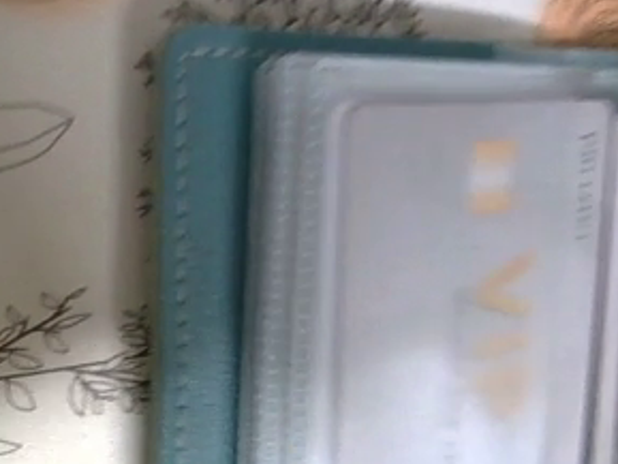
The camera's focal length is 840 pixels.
**What's farther from the viewpoint: the surface at x=614, y=323 or the surface at x=210, y=334? Answer in a sentence.**
The surface at x=614, y=323 is deeper.

**Range to the card holder at x=202, y=317? Round it. Tell me briefly.**
4 inches or so.

**Give me the depth of the surface at x=383, y=328. Round it. Answer in a sentence.**
It's about 5 inches away.

**How far are the card holder at x=202, y=317 and the surface at x=614, y=323 from each other? Round it. Answer in a sentence.**
I'd say 3 inches.

**How far is the surface at x=321, y=377 from where the picture was taken? Round it. Answer in a sentence.**
I'd estimate 5 inches.

**what is distance of the surface at x=454, y=298 to the camera
Round it. Answer in a sentence.**
The camera is 5 inches from the surface at x=454, y=298.

**The surface at x=304, y=368 — depth? Round it. Tell me briefly.**
Depth: 5 inches.

